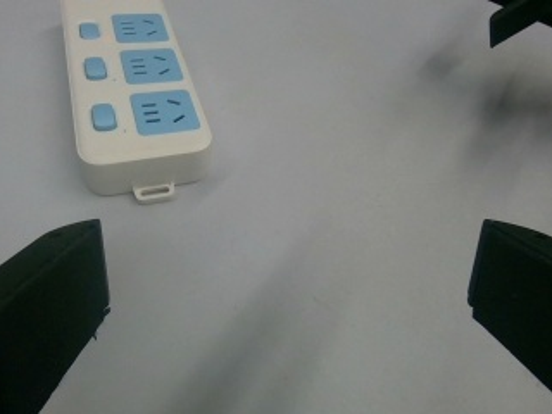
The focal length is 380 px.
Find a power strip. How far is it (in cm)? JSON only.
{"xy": [140, 123], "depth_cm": 20.5}
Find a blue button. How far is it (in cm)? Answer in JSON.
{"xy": [102, 111], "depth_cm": 20.3}
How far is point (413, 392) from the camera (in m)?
0.18
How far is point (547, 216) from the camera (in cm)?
26.4
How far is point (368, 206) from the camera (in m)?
0.24
